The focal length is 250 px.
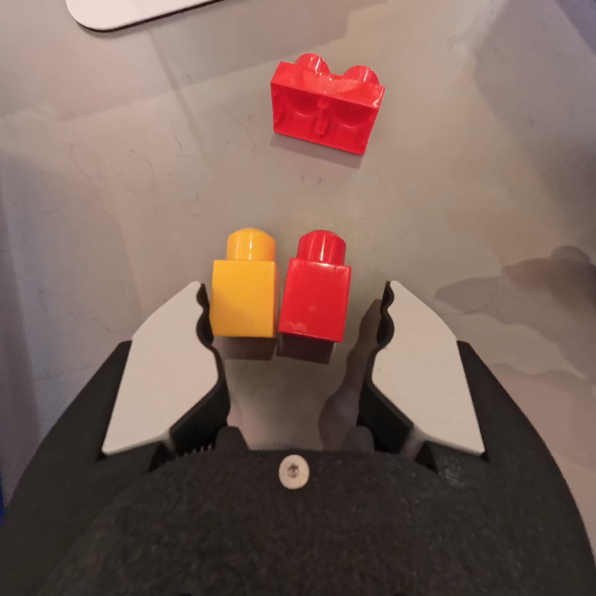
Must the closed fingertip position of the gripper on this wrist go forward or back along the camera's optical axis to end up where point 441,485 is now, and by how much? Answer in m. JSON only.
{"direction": "back", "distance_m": 0.096}

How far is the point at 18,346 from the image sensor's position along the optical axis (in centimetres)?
14.9

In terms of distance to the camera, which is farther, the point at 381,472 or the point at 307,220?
the point at 307,220

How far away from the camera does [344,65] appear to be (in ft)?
0.598

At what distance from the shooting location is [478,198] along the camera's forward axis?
16.3 centimetres

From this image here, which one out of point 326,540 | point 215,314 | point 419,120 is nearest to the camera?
point 326,540

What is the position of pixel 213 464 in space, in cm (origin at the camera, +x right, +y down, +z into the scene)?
(-1.7, 3.3, 5.0)

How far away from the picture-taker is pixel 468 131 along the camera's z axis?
0.172m

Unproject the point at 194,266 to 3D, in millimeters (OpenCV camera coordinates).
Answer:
(-65, -20, 157)

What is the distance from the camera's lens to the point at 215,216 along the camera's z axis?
163 mm

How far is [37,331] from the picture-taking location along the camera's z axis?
0.150 m

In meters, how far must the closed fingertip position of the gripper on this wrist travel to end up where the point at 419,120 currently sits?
0.145

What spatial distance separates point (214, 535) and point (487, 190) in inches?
8.48

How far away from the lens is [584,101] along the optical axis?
0.175m

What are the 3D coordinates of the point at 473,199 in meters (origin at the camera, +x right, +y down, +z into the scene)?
(0.115, -0.064, 0.163)

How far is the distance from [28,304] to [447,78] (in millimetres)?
318

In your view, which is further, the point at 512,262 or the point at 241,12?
the point at 241,12

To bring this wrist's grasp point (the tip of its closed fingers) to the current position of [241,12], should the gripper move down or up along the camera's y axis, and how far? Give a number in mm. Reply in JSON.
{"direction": "up", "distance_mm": 209}

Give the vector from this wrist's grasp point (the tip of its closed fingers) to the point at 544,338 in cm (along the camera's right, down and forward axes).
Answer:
(14.7, 3.4, 0.4)

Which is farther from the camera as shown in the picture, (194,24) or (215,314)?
(194,24)

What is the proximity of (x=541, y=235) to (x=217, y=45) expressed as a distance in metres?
0.262

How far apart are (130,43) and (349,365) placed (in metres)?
0.281

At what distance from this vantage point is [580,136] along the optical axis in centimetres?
17.0

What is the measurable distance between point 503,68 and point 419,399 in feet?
0.826

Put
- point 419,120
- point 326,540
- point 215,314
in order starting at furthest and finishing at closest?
point 419,120 > point 215,314 > point 326,540

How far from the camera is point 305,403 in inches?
5.63

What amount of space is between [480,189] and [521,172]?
3.1 cm
